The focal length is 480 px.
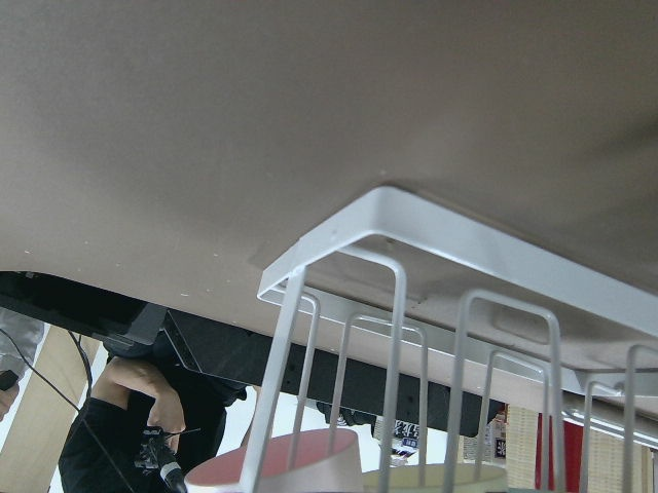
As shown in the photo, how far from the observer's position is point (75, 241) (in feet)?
0.870

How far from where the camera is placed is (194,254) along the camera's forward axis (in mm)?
239

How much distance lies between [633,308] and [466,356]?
0.126 metres

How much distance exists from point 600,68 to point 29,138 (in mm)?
160

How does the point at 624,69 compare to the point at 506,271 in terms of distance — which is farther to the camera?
the point at 506,271

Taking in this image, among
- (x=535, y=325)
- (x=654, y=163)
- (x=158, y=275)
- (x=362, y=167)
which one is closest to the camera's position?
(x=654, y=163)

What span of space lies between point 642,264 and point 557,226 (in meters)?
0.035

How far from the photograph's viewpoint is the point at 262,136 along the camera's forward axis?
0.405 feet

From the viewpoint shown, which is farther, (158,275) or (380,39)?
(158,275)

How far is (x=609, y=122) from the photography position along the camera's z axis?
0.306 feet

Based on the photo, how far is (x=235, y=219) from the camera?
18.3cm

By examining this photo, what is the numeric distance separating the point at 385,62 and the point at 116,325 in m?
0.406

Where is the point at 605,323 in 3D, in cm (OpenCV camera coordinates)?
(11.5, 3.1, 19.9)

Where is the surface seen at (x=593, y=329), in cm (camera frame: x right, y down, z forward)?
(11.6, 3.6, 21.0)

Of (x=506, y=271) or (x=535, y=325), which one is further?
(x=535, y=325)

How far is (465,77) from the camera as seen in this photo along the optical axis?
3.55 inches

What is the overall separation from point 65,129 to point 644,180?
15.5cm

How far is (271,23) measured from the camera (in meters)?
0.087

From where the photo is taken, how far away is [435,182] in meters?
0.127

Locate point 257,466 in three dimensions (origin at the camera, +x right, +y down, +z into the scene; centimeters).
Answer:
(-2.3, 6.9, 15.1)

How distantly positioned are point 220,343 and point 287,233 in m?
0.274

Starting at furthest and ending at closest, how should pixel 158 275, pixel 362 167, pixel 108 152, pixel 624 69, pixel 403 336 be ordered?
pixel 158 275, pixel 403 336, pixel 108 152, pixel 362 167, pixel 624 69

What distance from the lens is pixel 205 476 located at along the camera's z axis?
196 millimetres
